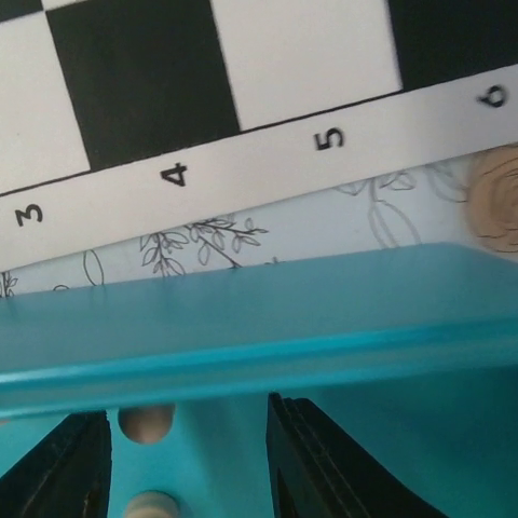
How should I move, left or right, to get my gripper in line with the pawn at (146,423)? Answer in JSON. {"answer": "left"}
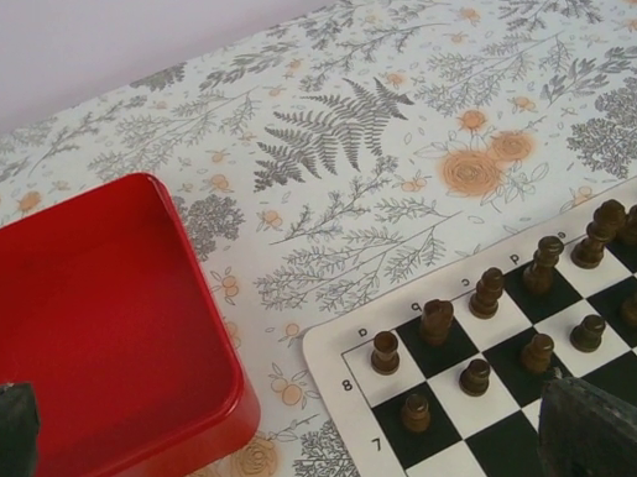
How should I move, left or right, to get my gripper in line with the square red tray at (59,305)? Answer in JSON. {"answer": "left"}
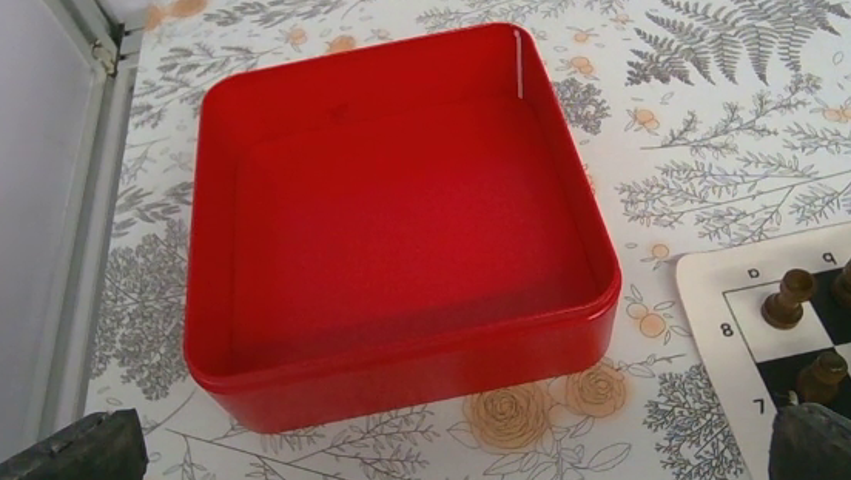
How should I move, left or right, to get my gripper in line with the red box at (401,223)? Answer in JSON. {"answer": "left"}
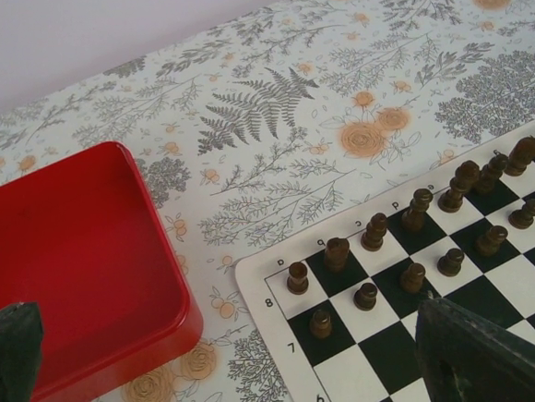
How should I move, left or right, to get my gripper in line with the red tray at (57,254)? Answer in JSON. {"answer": "left"}
